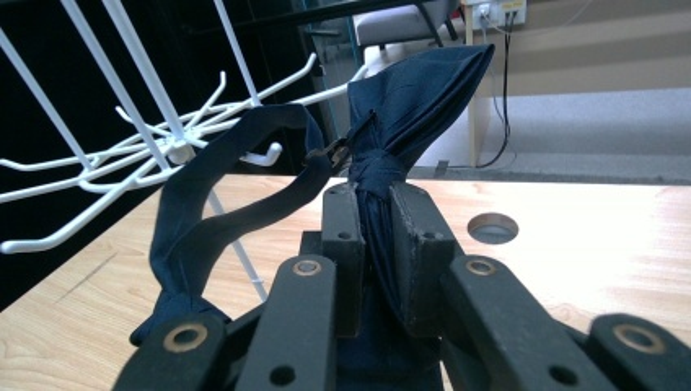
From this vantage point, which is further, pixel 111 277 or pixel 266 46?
pixel 266 46

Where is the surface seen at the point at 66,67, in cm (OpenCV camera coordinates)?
(-83.8, -38.4, 105.7)

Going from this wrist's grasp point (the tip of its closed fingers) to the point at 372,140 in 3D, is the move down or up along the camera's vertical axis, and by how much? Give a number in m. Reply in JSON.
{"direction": "up", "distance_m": 0.024}

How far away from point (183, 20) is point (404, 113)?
1.46 meters

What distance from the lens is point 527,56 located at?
1221 millimetres

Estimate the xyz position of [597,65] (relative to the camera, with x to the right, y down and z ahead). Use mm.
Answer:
(842, -431, 1172)

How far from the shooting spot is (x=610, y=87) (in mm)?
1200

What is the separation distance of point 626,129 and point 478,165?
0.65 meters

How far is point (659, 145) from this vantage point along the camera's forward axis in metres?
1.40

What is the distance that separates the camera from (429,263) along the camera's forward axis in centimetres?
7.2

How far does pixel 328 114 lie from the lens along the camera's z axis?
62.48 inches

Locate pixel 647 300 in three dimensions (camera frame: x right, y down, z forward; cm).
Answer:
(23.0, 8.0, 26.7)

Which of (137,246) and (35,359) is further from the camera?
(137,246)

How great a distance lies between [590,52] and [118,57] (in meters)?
1.57

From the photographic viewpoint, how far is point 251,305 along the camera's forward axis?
13.85 inches

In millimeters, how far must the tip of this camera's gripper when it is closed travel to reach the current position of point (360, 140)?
25

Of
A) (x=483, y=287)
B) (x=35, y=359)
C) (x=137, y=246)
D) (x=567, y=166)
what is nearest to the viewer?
(x=483, y=287)

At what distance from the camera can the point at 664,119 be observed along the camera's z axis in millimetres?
1527

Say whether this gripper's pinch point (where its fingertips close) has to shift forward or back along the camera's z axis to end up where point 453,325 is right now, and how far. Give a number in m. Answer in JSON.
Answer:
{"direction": "back", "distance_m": 0.045}

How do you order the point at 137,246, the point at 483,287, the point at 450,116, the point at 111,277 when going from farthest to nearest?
the point at 137,246
the point at 111,277
the point at 450,116
the point at 483,287

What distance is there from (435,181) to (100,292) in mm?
433

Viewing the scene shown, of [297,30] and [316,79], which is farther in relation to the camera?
[316,79]

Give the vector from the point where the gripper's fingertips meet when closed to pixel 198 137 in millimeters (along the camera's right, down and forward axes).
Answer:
(-87, -37, 76)

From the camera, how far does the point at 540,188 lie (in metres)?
0.40

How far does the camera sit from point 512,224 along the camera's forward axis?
364mm

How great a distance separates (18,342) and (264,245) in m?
0.28

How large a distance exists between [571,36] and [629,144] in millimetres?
614
